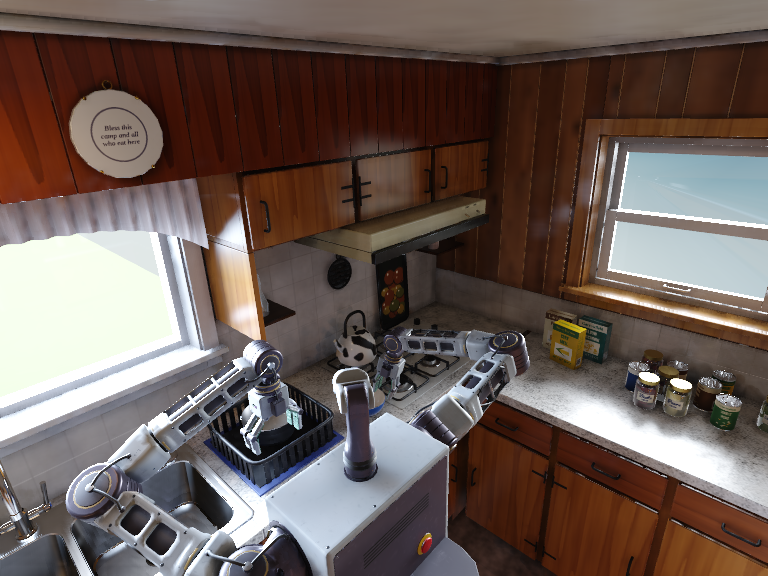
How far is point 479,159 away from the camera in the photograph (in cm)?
220.4

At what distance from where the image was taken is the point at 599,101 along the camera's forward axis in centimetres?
186.6

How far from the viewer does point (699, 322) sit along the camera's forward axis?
5.937ft

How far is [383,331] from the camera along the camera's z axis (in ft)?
8.048

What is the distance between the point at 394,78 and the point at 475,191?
89.9cm

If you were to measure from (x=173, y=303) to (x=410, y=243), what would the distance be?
2.994 ft

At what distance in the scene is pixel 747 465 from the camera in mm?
1487

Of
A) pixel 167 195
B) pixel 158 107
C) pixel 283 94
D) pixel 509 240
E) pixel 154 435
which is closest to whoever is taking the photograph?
pixel 154 435

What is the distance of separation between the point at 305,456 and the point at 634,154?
2508.4cm

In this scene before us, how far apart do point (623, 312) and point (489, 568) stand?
4.420ft

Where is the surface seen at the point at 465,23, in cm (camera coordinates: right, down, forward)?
(20.8, -67.6, 116.2)

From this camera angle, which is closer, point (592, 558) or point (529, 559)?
point (592, 558)

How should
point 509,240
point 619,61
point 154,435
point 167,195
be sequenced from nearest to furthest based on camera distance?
point 154,435, point 167,195, point 619,61, point 509,240

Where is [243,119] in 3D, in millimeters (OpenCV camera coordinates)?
(-392, -470, 1267)

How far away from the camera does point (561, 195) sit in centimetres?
208.7

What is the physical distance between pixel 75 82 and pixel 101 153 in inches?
5.83

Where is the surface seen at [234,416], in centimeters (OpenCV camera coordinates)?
(-56.5, 48.6, 171.8)

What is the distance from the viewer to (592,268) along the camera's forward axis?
7.132ft

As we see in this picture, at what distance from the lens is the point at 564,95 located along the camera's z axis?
1.951m

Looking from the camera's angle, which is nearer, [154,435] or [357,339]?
[154,435]

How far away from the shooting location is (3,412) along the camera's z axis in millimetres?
1381

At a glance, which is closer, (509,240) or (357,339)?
(357,339)

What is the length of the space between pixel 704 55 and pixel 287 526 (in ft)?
6.438
